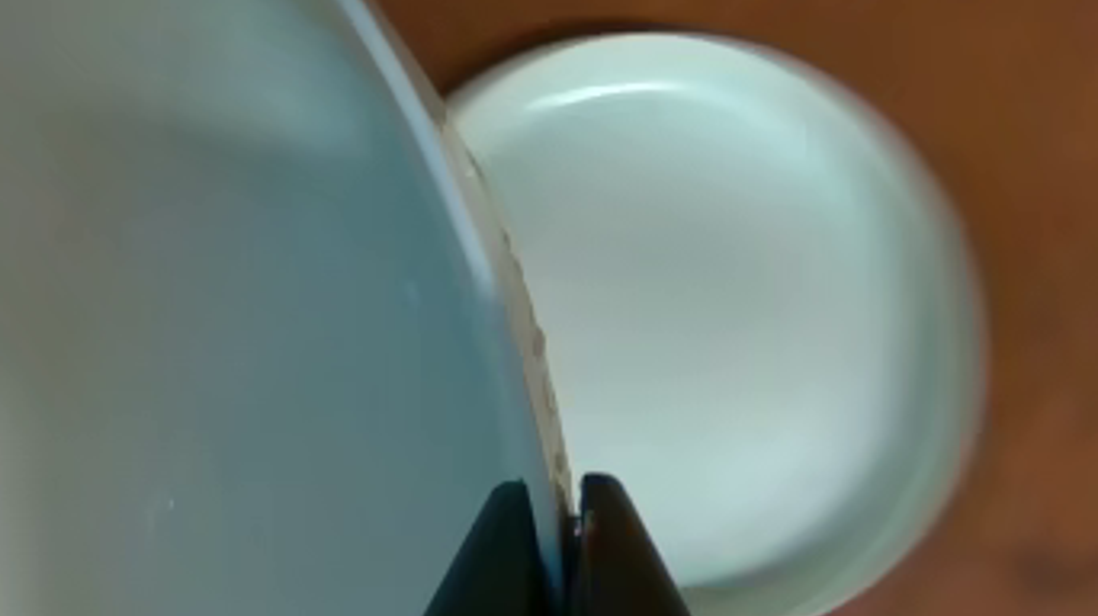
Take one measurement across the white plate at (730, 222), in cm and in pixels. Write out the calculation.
Physical size ≈ 18.4 cm
Opposite edges: (659, 38), (851, 596)
Apparent size = √((851 - 659)² + (596 - 38)²) = 590 px
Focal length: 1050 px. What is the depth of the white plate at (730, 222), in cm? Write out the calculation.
Depth = focal length × physical size / apparent size = 1050 × 18.4 / 590 = 32.7 cm
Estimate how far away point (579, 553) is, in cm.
7.7
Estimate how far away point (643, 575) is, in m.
0.073
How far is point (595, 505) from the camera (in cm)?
8.5
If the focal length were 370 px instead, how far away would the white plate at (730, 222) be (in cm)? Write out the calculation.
Depth = focal length × physical size / apparent size = 370 × 18.4 / 590 = 11.5 cm
